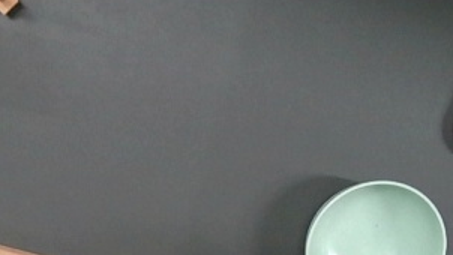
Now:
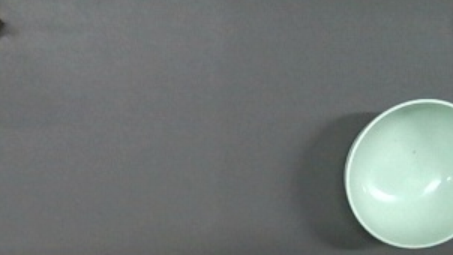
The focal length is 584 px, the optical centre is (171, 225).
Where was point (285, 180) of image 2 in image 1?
[252, 222]
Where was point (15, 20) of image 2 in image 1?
[35, 6]
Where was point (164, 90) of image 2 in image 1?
[160, 110]
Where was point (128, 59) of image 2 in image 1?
[133, 71]
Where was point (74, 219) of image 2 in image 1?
[44, 209]
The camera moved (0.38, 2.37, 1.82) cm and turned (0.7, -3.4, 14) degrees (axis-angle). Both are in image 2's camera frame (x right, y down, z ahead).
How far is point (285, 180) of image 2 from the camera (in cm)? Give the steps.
Same point in image 1: (252, 222)
Lens distortion: small
Corrected for the turn = (252, 222) rotated by (-0.7, 3.4, -14) degrees = (285, 205)
Disparity in y = 205 - 180 = 25 px
Pixels from centre = 205 - 225 = -20 px
Depth = (focal length * move down - pixels from centre * move ahead) / disparity = (584 * 2.37 - (-20) * 1.82) / 25 = (1384.08 - (-36.4)) / 25 = 1420.48 / 25 = 56.8 cm
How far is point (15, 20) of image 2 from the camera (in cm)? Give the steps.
Same point in image 1: (35, 6)
Lens distortion: small
Corrected for the turn = (35, 6) rotated by (-0.7, 3.4, -14) degrees = (24, 52)
Disparity in y = 52 - 20 = 32 px
Pixels from centre = 52 - 225 = -173 px
Depth = (focal length * move down - pixels from centre * move ahead) / disparity = (584 * 2.37 - (-173) * 1.82) / 32 = (1384.08 - (-314.86)) / 32 = 1698.94 / 32 = 53.1 cm
